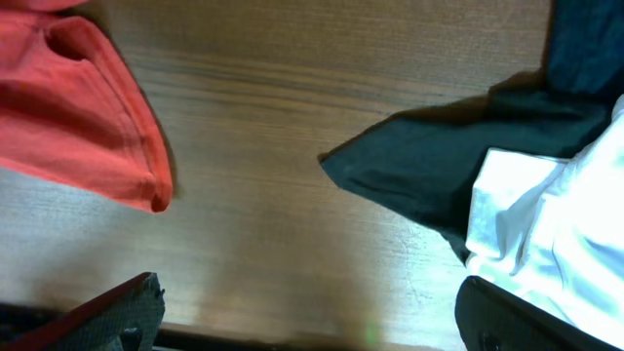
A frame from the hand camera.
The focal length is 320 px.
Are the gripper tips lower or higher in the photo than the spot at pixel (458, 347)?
In the photo, the gripper tips appear higher than the spot at pixel (458, 347).
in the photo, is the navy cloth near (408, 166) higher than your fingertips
Yes.
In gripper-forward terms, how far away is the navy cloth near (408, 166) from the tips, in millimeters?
Along the gripper's pointing direction, the navy cloth near (408, 166) lies ahead of the fingertips by 175 mm.
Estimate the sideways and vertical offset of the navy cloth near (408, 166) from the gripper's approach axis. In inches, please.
Aligning the claw with the navy cloth near (408, 166) in the gripper frame takes 3.2 in to the right and 1.3 in down.
